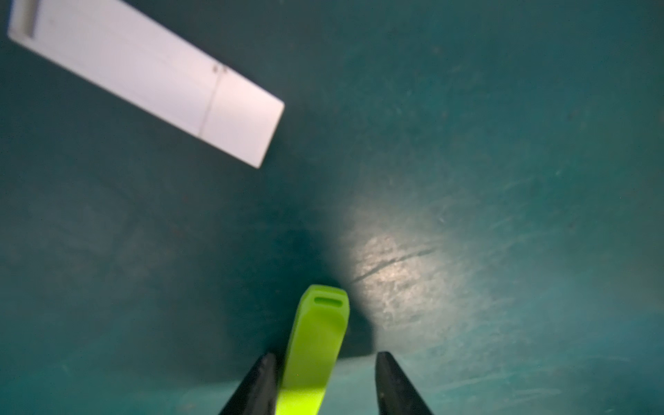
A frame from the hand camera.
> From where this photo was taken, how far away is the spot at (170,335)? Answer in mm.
~84 millimeters
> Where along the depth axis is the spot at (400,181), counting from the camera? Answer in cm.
~8 centimeters
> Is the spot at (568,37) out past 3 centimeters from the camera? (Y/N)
Y
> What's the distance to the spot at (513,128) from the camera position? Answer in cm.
~8 centimeters
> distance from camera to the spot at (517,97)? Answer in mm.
~76 millimeters
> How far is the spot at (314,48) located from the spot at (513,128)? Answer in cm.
~7 centimeters
